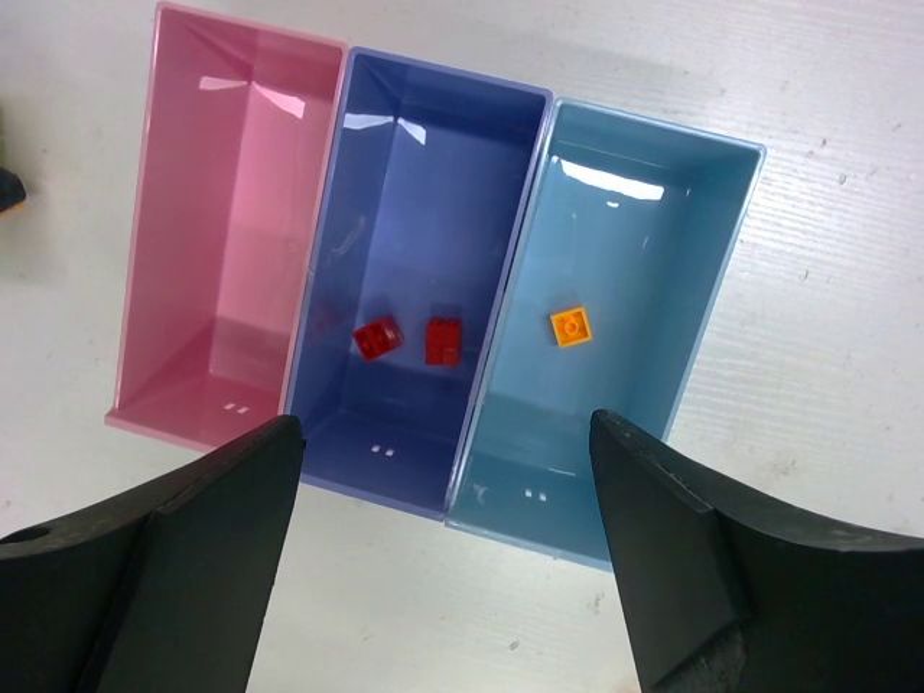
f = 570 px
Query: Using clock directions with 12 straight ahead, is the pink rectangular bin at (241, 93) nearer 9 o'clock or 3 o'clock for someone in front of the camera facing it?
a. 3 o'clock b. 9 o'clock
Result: a
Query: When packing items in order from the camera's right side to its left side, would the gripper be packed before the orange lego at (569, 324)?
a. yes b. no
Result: b
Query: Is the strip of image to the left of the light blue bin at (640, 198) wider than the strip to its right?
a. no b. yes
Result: b
